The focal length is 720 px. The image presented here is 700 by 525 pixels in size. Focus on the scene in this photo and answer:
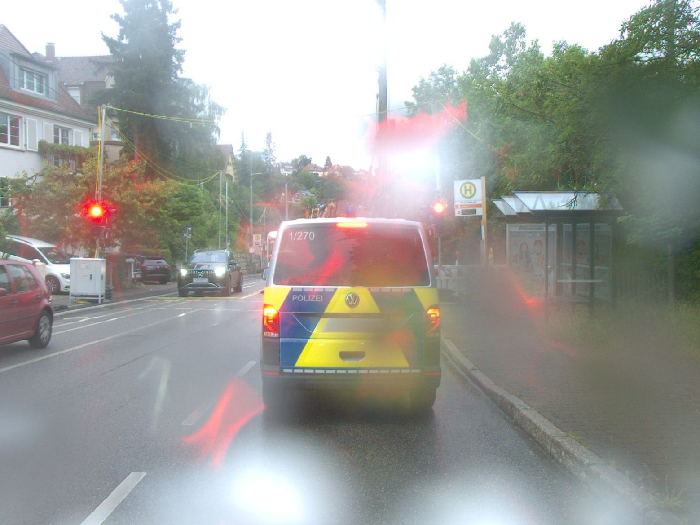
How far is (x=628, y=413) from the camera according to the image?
6.72m

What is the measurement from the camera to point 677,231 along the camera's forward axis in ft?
58.7

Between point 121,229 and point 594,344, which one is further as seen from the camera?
point 121,229

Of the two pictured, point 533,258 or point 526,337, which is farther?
point 533,258

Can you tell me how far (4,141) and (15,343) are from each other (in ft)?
101

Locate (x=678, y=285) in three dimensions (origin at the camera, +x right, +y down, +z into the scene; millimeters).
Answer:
(8872, 595, 19784)

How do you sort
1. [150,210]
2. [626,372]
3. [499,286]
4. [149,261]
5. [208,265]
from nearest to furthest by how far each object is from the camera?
[626,372] → [499,286] → [208,265] → [150,210] → [149,261]

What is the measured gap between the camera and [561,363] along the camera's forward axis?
10.3 m

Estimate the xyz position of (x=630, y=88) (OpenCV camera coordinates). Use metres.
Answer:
(5.24, -3.09, 13.65)

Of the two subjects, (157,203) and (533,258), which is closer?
(533,258)

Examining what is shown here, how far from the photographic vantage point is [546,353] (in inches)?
444

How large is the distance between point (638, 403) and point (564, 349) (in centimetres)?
470

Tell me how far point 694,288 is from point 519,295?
4902mm

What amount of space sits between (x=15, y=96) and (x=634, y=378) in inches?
1348

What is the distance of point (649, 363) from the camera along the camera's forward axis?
1011 cm

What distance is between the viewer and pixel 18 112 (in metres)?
35.6

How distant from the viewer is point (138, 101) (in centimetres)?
4257

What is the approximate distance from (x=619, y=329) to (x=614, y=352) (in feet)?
3.66

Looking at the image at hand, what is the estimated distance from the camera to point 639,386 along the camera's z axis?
27.9 feet

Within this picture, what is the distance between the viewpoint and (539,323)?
615 inches

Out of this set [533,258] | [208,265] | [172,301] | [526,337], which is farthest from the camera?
[208,265]

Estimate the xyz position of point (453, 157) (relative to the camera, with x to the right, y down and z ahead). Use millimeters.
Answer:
(4828, -4678, 34028)

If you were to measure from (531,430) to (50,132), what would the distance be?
36623mm
